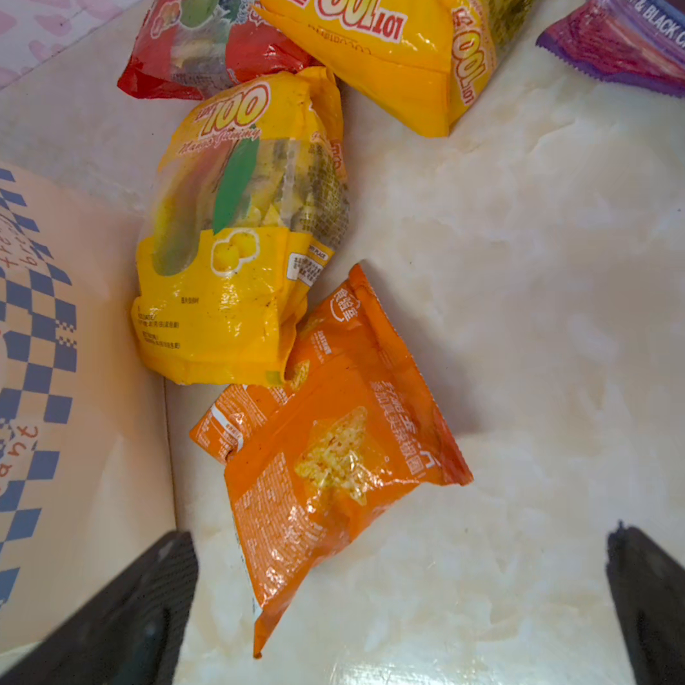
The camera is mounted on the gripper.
Which word, left or right, makes 'the yellow packet at (249, 216) is not to the ___ of the gripper' false from the camera's view?
[A] left
[B] right
Answer: A
If a perception system reported the yellow packet at (249, 216)'s side relative to the gripper in the camera view with left and right swapped by a bug, which side would it report, left or right?
[A] right
[B] left
Answer: A
With a dark bar growing down from the image's top, would the yellow packet at (249, 216) stay uncovered longer than the orange packet at (326, 447)?
[A] yes
[B] no
Answer: B
If pixel rows were numbered from the bottom of the photo upward, which of the orange packet at (326, 447) or the yellow packet at (249, 216) would sit on a higher-numbered row?
[A] the yellow packet
[B] the orange packet
Answer: A
